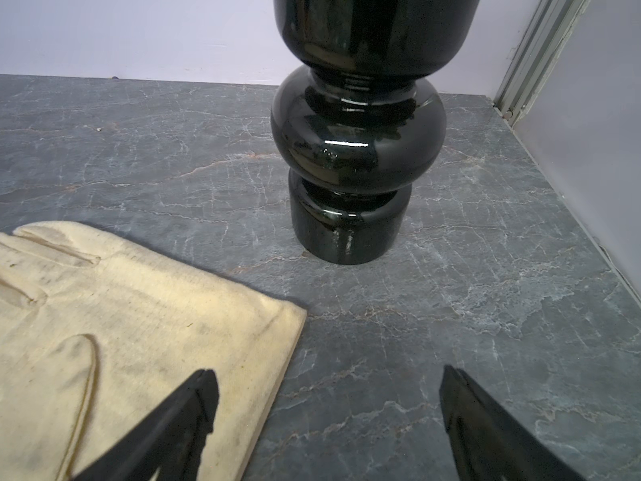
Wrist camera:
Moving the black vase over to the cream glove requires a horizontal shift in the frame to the left.
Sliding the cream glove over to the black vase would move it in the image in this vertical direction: up.
